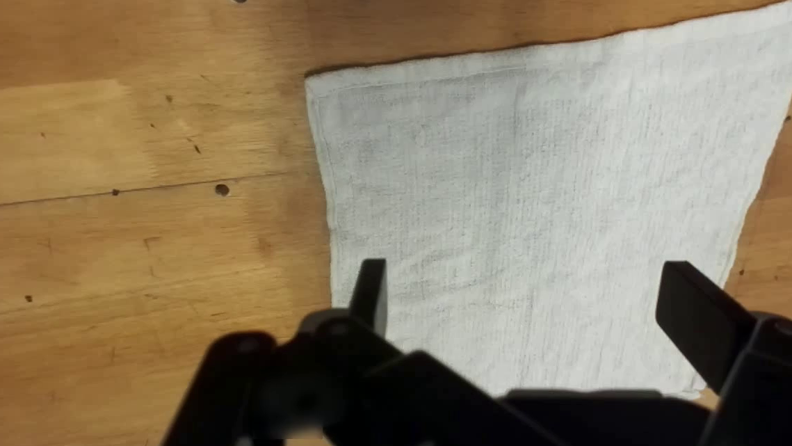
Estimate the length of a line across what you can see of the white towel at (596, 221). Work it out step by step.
Actual size ≈ 37.1 cm
Edge pixels: (331, 263), (755, 196)
Size in pixels = √((755 − 331)² + (263 − 196)²) = 429 px
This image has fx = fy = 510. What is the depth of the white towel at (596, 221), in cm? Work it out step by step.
Distance from the camera = focal length × actual size ÷ size in pixels = 510 × 37.1 ÷ 429 = 44.1 cm
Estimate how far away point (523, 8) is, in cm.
34.0
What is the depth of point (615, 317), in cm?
48.7
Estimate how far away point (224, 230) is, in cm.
37.4
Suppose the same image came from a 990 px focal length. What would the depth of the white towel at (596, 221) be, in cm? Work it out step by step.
Distance from the camera = focal length × actual size ÷ size in pixels = 990 × 37.1 ÷ 429 = 85.6 cm
